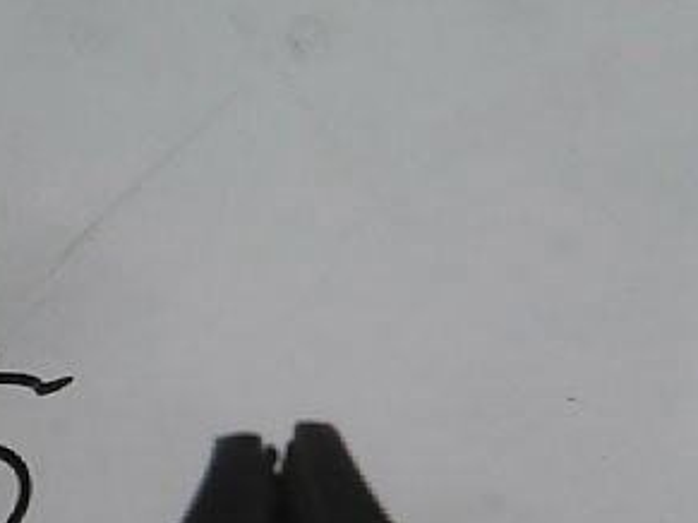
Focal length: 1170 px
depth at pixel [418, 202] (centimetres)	36.9
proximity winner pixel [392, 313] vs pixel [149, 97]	pixel [392, 313]
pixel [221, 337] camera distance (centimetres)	36.1
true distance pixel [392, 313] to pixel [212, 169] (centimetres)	8.4
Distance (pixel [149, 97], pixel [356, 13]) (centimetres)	7.9
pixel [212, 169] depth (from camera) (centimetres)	39.1
